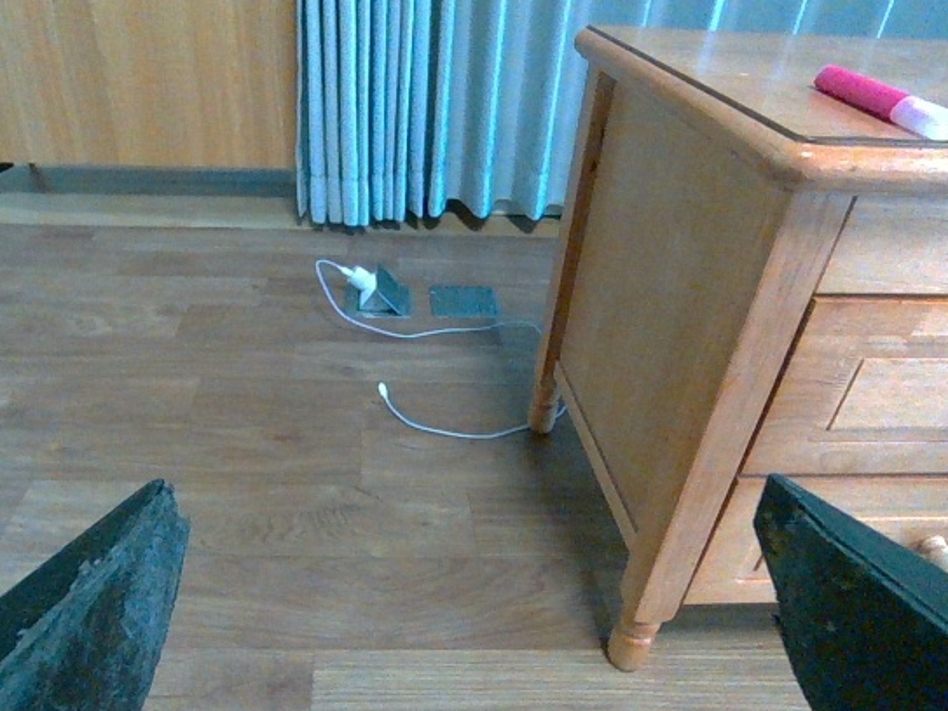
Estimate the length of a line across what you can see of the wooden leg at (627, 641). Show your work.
Real size ≈ 3.8 cm
Edge pixels: (611, 635), (649, 650)
Size in the image = √((649 − 611)² + (650 − 635)²) = 41 px
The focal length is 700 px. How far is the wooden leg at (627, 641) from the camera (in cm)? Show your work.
Distance = focal length × real size ÷ size in the image = 700 × 3.8 ÷ 41 = 64.9 cm
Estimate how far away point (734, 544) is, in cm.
56.9
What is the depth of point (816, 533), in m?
0.087
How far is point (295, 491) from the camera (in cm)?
89.7
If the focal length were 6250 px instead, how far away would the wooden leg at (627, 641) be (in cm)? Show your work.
Distance = focal length × real size ÷ size in the image = 6250 × 3.8 ÷ 41 = 579.3 cm
